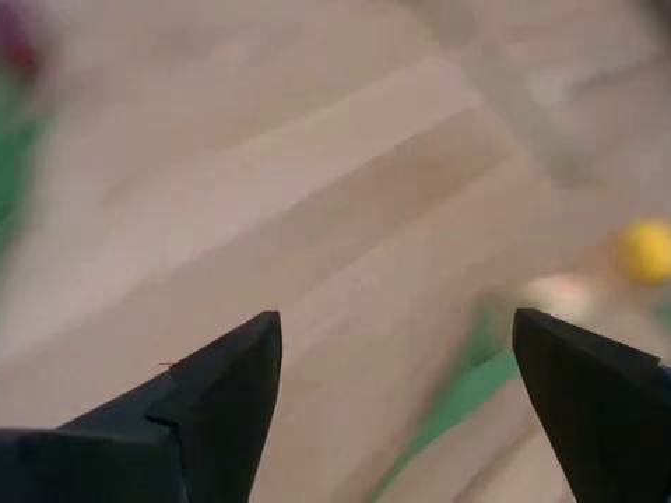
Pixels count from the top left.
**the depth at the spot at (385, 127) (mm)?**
About 303mm from the camera.

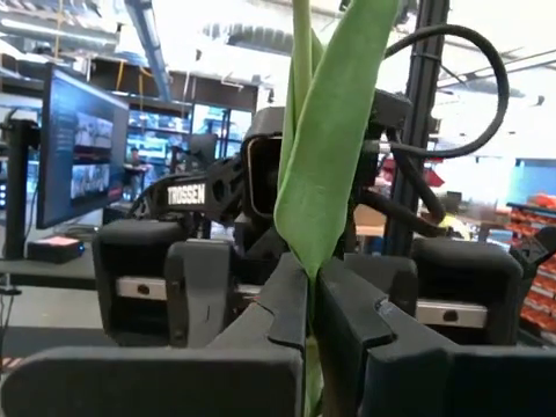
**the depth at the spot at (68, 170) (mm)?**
About 1080mm from the camera.

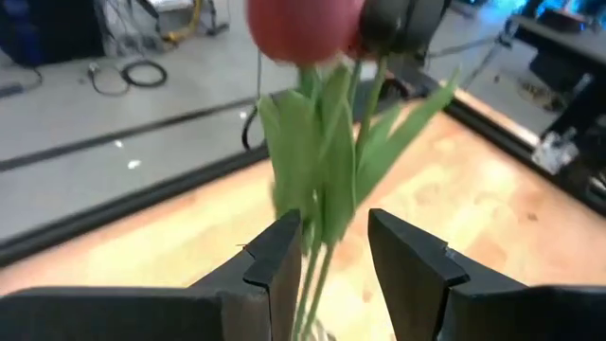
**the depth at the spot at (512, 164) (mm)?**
About 659mm from the camera.

